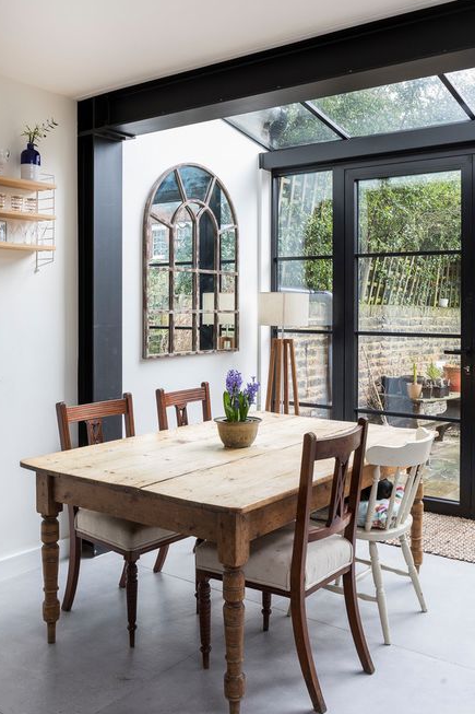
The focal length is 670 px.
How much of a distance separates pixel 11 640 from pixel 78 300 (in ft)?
5.82

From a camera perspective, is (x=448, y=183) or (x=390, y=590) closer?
(x=390, y=590)

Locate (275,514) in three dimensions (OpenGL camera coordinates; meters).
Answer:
(0.13, -0.54, -2.34)

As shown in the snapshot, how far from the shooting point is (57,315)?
3.68m

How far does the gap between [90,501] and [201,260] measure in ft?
7.57

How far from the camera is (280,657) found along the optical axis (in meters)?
2.66

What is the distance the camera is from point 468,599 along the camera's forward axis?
10.4 feet

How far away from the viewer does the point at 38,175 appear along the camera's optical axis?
355cm

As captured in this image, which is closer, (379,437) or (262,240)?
(379,437)

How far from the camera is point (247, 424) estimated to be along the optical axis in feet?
9.60

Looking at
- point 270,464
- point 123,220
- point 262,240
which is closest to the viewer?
point 270,464

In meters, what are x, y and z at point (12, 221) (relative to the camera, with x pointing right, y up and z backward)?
(-1.14, 0.68, -3.41)

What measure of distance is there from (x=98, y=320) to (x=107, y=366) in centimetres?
26

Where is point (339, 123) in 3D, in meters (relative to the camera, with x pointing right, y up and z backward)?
(0.68, 1.56, -4.49)

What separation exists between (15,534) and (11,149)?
1982 millimetres

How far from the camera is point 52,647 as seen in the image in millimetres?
2746

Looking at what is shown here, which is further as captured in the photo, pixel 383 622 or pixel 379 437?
pixel 379 437

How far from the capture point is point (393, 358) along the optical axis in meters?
4.63

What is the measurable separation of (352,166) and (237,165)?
81 cm

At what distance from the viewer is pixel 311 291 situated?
16.3 feet

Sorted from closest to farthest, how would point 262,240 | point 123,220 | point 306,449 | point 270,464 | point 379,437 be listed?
1. point 306,449
2. point 270,464
3. point 379,437
4. point 123,220
5. point 262,240

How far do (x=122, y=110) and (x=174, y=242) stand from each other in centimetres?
93

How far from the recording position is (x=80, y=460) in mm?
2734
